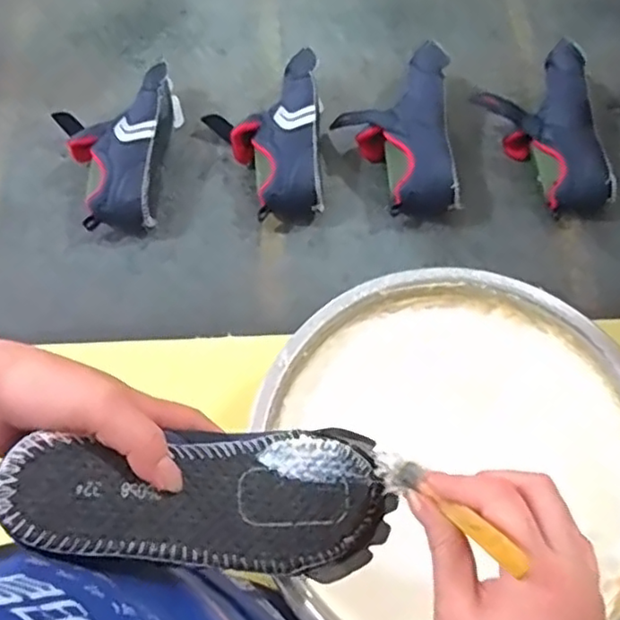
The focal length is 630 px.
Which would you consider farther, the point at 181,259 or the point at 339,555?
the point at 181,259

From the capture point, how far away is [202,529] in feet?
1.08

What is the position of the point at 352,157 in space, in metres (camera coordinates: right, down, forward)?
(0.054, -0.193, 0.793)

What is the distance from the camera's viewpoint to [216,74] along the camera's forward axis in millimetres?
856

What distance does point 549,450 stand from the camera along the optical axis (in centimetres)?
55.9

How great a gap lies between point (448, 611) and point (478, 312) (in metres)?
0.33

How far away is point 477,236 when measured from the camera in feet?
2.48

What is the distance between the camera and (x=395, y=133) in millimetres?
726

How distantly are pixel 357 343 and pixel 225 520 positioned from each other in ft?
0.91

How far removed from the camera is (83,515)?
1.015 ft

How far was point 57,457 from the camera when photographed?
0.31 meters

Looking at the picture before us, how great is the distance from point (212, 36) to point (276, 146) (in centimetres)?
27.3

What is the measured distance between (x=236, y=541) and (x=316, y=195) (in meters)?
0.46

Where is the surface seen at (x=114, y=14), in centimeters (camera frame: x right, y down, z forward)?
(-27.6, -41.7, 88.8)

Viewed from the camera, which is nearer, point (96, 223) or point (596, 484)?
point (596, 484)

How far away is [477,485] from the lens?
309 mm

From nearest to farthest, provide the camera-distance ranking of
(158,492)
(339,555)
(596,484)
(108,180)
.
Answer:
(158,492) → (339,555) → (596,484) → (108,180)

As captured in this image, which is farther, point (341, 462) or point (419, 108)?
point (419, 108)

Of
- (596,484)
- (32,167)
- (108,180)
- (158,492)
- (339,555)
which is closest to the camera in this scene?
(158,492)

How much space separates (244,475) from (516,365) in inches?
12.93

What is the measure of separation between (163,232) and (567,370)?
1.538 feet

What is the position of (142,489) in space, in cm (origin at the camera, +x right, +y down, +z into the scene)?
(-8.7, 9.3, 32.5)

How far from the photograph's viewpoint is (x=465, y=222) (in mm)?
761
